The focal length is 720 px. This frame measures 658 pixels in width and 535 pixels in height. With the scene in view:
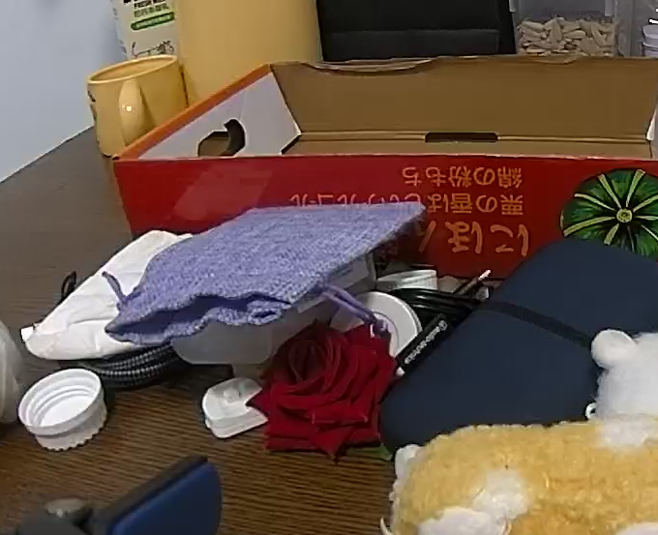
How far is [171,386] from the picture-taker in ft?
1.083

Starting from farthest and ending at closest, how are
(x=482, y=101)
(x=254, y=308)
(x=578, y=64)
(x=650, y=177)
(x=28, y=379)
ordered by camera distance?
(x=482, y=101) → (x=578, y=64) → (x=28, y=379) → (x=650, y=177) → (x=254, y=308)

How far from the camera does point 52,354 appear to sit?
327mm

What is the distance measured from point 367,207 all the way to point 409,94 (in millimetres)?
247

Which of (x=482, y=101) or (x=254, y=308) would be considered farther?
(x=482, y=101)

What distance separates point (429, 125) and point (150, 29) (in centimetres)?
37.0

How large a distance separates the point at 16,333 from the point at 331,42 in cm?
48.8

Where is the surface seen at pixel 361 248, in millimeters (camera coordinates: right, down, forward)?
(13, -8, 284)

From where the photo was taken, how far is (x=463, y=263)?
0.366 m

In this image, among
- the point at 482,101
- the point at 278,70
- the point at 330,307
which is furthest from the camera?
the point at 278,70

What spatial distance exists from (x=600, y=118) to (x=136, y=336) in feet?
1.312

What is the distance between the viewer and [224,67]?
2.131 ft

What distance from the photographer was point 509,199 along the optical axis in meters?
0.339

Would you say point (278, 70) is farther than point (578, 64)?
Yes

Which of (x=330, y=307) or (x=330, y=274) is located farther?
(x=330, y=307)

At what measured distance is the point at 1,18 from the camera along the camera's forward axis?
105.3 centimetres

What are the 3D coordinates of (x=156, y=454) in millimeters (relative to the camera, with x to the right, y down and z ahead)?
(-74, 76, 289)

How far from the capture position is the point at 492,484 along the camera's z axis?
178mm

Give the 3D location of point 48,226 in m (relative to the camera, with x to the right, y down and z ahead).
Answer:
(-0.227, -0.033, 0.550)

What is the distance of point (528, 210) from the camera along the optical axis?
33.9 centimetres

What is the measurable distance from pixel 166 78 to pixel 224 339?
438 millimetres

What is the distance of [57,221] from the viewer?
1.830 ft

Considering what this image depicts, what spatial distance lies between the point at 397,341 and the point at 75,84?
92.9cm
